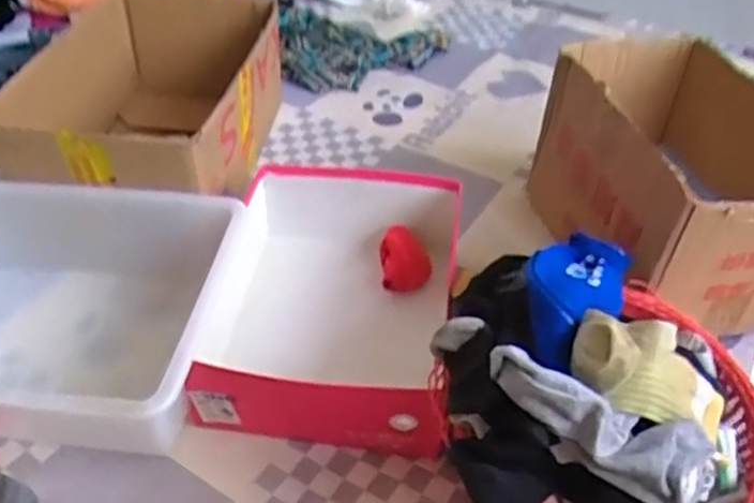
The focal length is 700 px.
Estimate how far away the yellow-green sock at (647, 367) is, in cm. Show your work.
Edge pixels: (571, 353), (725, 403)
Physical size ~ 12.6 cm
Size in the image = sqrt((725 - 571)**2 + (403 - 353)**2) = 162 px
Depth = focal length * physical size / size in the image = 700 * 12.6 / 162 = 54.4 cm
